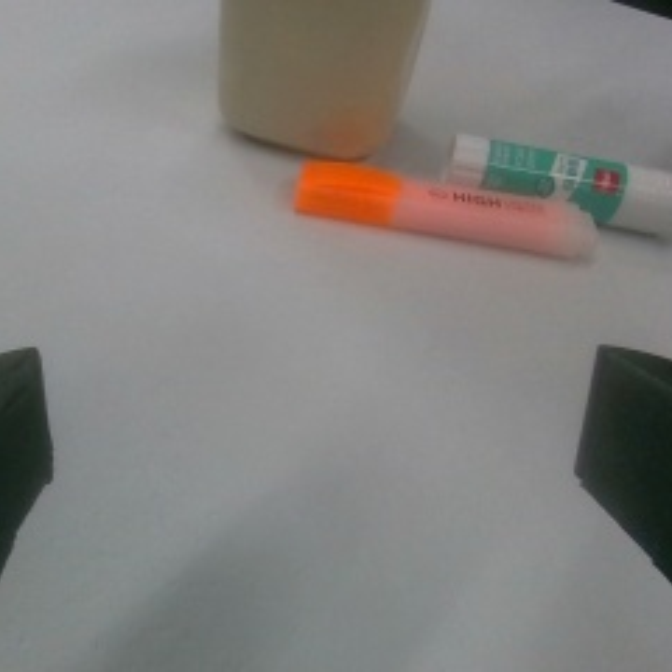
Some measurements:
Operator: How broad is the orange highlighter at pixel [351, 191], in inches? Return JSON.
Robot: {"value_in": 0.9}
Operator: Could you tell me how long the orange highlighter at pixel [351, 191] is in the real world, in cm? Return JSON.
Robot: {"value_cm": 11.9}
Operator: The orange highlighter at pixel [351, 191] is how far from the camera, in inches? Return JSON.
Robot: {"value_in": 9.5}
